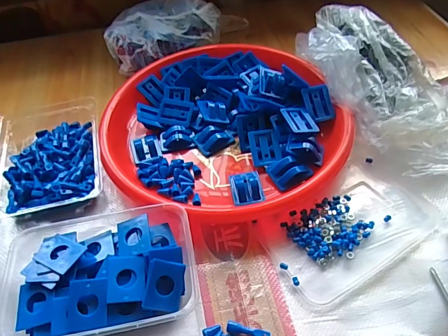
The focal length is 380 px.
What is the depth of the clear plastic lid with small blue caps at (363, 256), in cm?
37.9
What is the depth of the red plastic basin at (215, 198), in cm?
47.2
